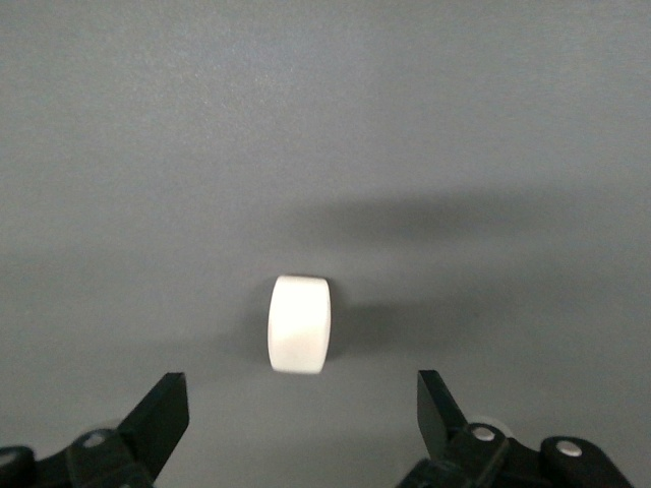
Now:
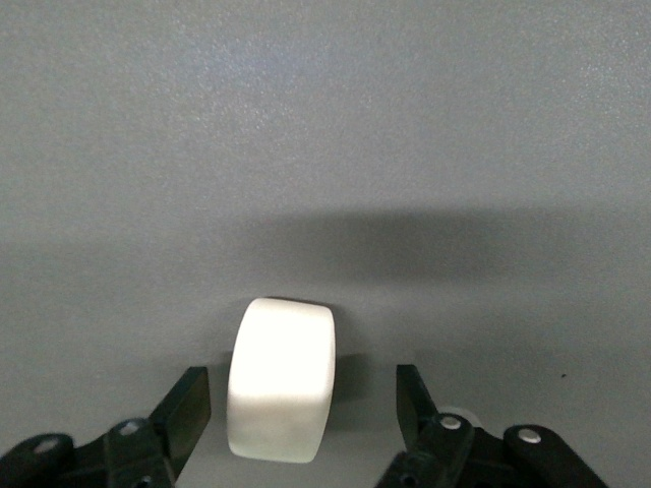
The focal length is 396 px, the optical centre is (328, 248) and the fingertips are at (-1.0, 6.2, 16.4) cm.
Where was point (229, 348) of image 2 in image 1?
[265, 312]
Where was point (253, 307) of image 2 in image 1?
[279, 282]
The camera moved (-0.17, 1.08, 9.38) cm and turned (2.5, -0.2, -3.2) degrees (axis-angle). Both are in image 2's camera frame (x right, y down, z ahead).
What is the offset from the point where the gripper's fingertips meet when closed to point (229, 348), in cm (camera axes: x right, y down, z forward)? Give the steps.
Match in image 1: (265, 312)
Lens distortion: small
With the camera's turn undone = (265, 312) rotated by (-2.5, 0.2, 3.2) degrees = (262, 326)
Parallax in x = 262 - 229 = 33 px
Pixels from centre = 262 - 328 = -66 px
Depth = (focal length * move right - pixels from centre * move ahead) / parallax = (396 * (-0.17) - (-66) * 9.38) / 33 = (-67.32 - (-619.08)) / 33 = 551.76 / 33 = 16.7 cm
Right of the camera = (x - centre x) * depth / focal length = (229 - 328) * 16.7 / 396 = -4.2 cm
Down from the camera = (y - centre y) * depth / focal length = (348 - 248) * 16.7 / 396 = 4.2 cm
Offset = (right, down, depth) - fingertips = (-4.2, 4.2, 16.7) - (-1.0, 6.2, 16.4) = (-3.2, -2.0, 0.3) cm
Between the fingers? no
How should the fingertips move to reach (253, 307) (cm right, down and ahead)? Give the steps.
Match in image 1: (279, 282)
Lens distortion: small
With the camera's turn undone = (279, 282) rotated by (-2.5, 0.2, 3.2) degrees = (278, 297)
Parallax in x = 278 - 253 = 25 px
Pixels from centre = 278 - 328 = -50 px
Depth = (focal length * move right - pixels from centre * move ahead) / parallax = (396 * (-0.17) - (-50) * 9.38) / 25 = (-67.32 - (-469)) / 25 = 401.68 / 25 = 16.1 cm
Right of the camera = (x - centre x) * depth / focal length = (253 - 328) * 16.1 / 396 = -3.0 cm
Down from the camera = (y - centre y) * depth / focal length = (307 - 248) * 16.1 / 396 = 2.4 cm
Offset = (right, down, depth) - fingertips = (-3.0, 2.4, 16.1) - (-1.0, 6.2, 16.4) = (-2.0, -3.8, -0.3) cm
Between the fingers? no
